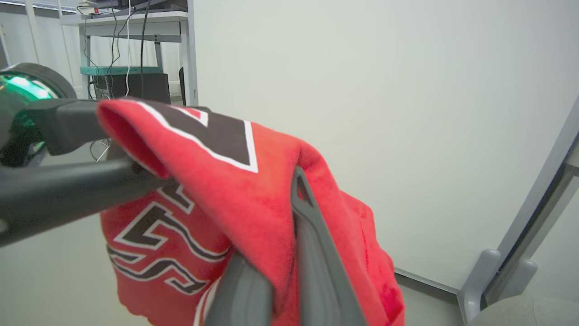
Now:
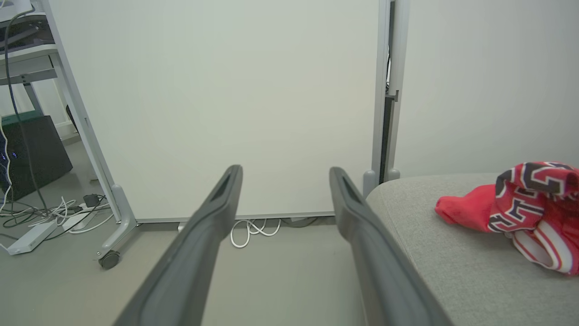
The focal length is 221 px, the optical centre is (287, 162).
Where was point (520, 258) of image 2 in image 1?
out of view
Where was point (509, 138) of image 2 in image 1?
out of view
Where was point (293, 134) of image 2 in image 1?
[405, 171]
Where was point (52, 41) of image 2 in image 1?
[186, 9]
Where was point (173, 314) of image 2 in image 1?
on the gripper
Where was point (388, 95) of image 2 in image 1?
[566, 164]
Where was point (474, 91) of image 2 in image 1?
out of view
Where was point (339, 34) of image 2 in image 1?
[525, 63]
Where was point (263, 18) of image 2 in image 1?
[422, 22]
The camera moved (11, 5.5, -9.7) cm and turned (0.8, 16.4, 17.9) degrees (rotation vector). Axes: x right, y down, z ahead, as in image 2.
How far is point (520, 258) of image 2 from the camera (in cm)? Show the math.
In image 1: out of view, so can't triangulate
Depth by eye ~ 24.5 cm
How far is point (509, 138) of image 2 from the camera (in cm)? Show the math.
In image 1: out of view, so can't triangulate
Depth by eye ~ 67.1 cm
